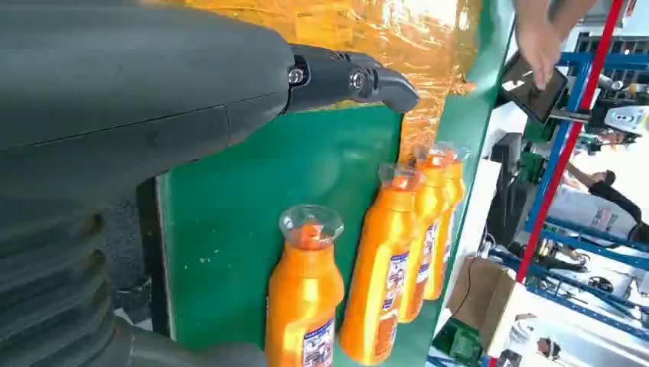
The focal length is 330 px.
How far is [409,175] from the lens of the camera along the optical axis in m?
0.447

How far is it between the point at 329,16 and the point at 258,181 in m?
0.173

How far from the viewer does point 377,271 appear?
18.06 inches

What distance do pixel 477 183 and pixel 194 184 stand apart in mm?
790

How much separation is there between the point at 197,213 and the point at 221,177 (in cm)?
3.6

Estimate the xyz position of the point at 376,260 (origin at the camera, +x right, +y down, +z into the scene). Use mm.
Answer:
(66, 104, 456)

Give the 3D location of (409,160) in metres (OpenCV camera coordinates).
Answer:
(0.132, -0.042, 0.541)

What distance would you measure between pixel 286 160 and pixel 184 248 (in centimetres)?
12.8

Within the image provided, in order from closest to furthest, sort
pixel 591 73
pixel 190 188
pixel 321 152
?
1. pixel 190 188
2. pixel 321 152
3. pixel 591 73

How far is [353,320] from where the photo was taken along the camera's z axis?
0.484 metres

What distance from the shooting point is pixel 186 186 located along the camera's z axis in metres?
0.260

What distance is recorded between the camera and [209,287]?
30.5 centimetres

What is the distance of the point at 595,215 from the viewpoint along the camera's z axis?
215.0cm

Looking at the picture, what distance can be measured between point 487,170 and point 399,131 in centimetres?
48.9

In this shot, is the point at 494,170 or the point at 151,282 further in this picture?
the point at 494,170

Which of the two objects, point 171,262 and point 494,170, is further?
point 494,170

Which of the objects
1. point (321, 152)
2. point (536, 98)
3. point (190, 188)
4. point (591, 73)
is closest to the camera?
point (190, 188)

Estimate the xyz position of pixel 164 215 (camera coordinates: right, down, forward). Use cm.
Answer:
(-12.8, 2.4, 25.3)

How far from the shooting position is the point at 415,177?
0.447 metres

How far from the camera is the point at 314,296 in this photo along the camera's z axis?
1.095 feet

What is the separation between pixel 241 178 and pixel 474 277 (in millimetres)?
991

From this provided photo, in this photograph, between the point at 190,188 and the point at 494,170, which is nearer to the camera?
the point at 190,188

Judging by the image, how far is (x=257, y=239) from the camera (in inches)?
13.23
